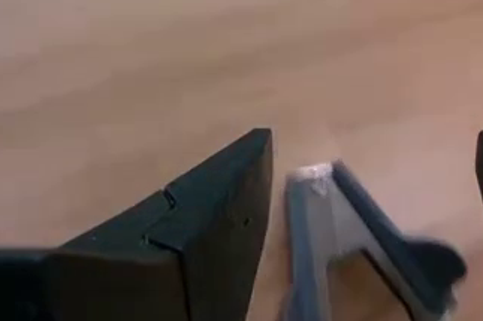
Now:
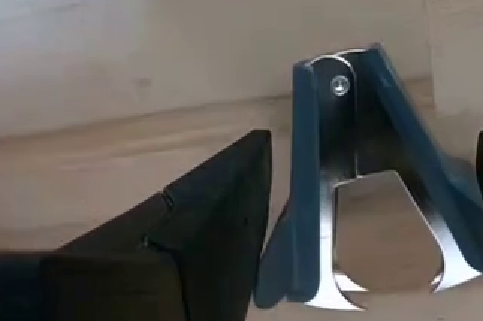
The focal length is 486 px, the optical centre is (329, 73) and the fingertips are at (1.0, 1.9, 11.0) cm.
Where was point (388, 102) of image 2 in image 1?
[354, 196]
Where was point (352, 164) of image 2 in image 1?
[335, 245]
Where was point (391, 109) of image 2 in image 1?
[357, 201]
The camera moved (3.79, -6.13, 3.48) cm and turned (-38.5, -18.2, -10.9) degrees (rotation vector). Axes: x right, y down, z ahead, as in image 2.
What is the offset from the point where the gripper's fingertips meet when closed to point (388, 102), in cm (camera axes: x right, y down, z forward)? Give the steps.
Same point in image 1: (354, 196)
Lens distortion: small
Corrected for the turn = (354, 196) rotated by (38.5, 18.2, 10.9) degrees = (536, -130)
Disparity in y = -130 - 102 = -232 px
Pixels from centre = -130 - 73 = -203 px
Depth = (focal length * move down - pixels from centre * move ahead) / disparity = (486 * (-6.13) - (-203) * 3.48) / (-232) = (-2979.18 - (-706.44)) / (-232) = -2272.74 / (-232) = 9.8 cm
Right of the camera = (x - centre x) * depth / focal length = (388 - 329) * 9.8 / 486 = 1.2 cm
Down from the camera = (y - centre y) * depth / focal length = (102 - 73) * 9.8 / 486 = 0.6 cm
From the fingertips = (right, down, depth) - fingertips = (1.2, 0.6, 9.8) - (1.0, 1.9, 11.0) = (0.2, -1.3, -1.2) cm
If I closed now, would that point be between the fingertips? maybe
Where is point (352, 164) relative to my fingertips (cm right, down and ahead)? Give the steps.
Same point in image 1: (335, 245)
Lens distortion: small
Corrected for the turn = (335, 245) rotated by (38.5, 18.2, 10.9) degrees = (499, -81)
Disparity in y = -81 - 164 = -245 px
Pixels from centre = -81 - 73 = -154 px
Depth = (focal length * move down - pixels from centre * move ahead) / disparity = (486 * (-6.13) - (-154) * 3.48) / (-245) = (-2979.18 - (-535.92)) / (-245) = -2443.26 / (-245) = 10.0 cm
Right of the camera = (x - centre x) * depth / focal length = (352 - 329) * 10.0 / 486 = 0.5 cm
Down from the camera = (y - centre y) * depth / focal length = (164 - 73) * 10.0 / 486 = 1.9 cm
From the fingertips = (right, down, depth) - fingertips = (0.5, 1.9, 10.0) - (1.0, 1.9, 11.0) = (-0.5, 0.0, -1.0) cm
If I closed now, would that point be between the fingertips? yes
